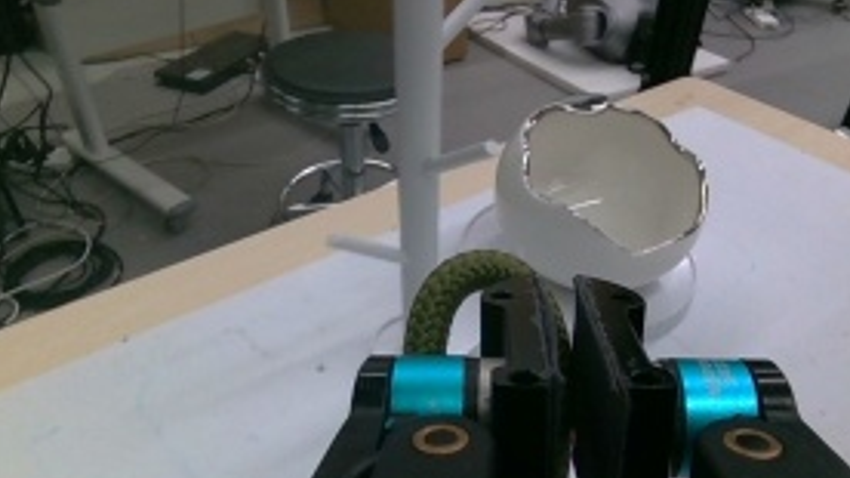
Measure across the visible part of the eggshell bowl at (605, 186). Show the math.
Real span ≈ 13.6 cm
Edges: (496, 187), (705, 196)
Span in the image = √((705 − 496)² + (196 − 187)²) = 209 px
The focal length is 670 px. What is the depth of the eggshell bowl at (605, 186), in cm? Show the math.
Depth = focal length × real span ÷ span in the image = 670 × 13.6 ÷ 209 = 43.6 cm
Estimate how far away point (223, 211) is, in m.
1.603
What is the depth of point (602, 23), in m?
2.394
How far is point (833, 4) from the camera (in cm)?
353.0
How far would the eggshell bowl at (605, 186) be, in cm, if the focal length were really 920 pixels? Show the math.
Depth = focal length × real span ÷ span in the image = 920 × 13.6 ÷ 209 = 59.9 cm
